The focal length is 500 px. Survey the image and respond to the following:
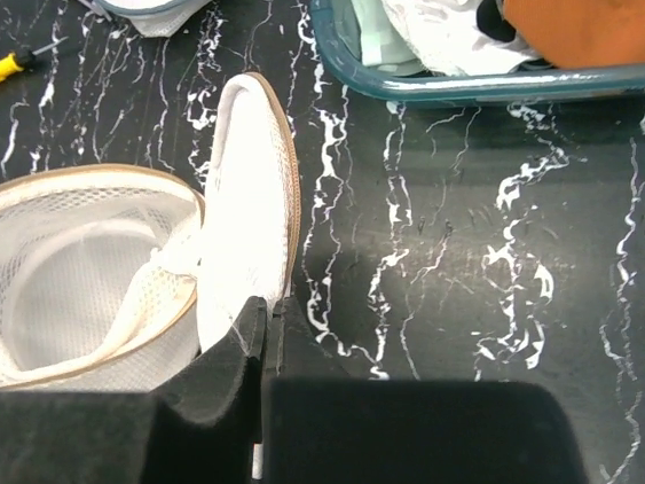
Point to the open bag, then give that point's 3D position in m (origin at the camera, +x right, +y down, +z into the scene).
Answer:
(29, 280), at (-0.186, 0.024, 0.303)

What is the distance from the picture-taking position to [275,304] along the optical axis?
0.134m

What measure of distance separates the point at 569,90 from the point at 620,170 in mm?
100

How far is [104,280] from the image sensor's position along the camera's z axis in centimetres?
31.9

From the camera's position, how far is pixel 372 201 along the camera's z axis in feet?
1.399

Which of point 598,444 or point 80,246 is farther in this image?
point 598,444

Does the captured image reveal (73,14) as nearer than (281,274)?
No

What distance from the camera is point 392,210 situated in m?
0.421

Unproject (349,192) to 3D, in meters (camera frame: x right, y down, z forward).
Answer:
(0.023, -0.043, 0.432)

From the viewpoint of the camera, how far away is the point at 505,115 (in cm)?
41.6

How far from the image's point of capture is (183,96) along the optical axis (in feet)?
1.592

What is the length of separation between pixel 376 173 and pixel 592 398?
237 millimetres

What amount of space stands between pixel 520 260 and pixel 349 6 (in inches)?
9.56

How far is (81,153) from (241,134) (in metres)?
0.383

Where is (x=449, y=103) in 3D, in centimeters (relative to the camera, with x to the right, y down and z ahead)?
(10.6, -11.5, 42.2)

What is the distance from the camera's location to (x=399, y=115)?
0.435m

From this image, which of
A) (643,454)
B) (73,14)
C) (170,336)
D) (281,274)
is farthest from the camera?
(73,14)

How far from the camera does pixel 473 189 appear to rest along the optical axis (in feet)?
1.347
